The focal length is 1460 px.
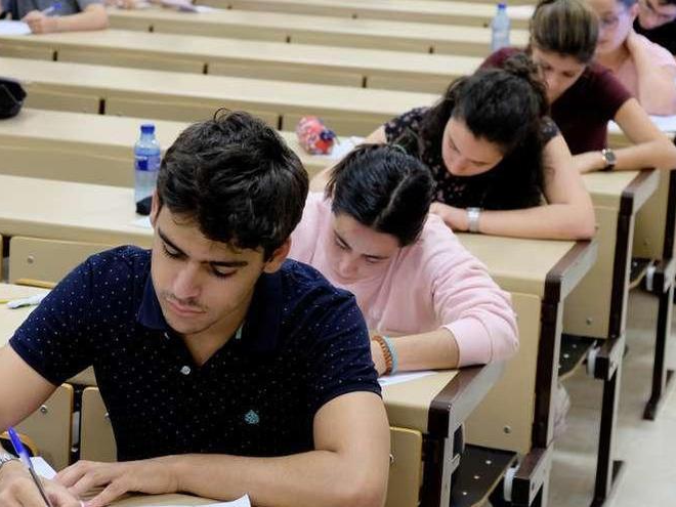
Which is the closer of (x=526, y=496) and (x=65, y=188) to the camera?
(x=526, y=496)

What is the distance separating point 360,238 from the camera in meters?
2.55

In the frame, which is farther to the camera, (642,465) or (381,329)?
(642,465)

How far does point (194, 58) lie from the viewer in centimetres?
578

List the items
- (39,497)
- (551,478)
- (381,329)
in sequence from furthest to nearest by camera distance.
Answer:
1. (551,478)
2. (381,329)
3. (39,497)

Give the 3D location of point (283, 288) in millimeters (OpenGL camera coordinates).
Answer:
(-78, -49, -2073)

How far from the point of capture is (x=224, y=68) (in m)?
5.75

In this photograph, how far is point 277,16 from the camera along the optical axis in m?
7.16

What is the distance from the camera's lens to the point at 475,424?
307 cm

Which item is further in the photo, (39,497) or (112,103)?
(112,103)

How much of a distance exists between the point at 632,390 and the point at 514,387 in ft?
5.63

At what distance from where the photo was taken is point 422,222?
101 inches

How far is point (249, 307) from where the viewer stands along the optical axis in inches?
80.2

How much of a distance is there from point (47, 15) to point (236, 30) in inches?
34.3

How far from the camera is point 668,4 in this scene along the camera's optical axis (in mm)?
5425

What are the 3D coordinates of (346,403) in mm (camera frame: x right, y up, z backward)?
(12, -205, -2007)

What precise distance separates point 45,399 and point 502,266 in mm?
1252

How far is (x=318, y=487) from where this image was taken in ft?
6.37

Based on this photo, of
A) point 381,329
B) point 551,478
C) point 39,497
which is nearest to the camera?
point 39,497

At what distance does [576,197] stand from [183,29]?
3.83 metres

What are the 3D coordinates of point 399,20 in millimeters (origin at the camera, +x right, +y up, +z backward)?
(311, 1166, -7339)

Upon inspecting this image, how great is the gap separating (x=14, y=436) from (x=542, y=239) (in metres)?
1.70

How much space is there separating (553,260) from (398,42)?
3420 millimetres
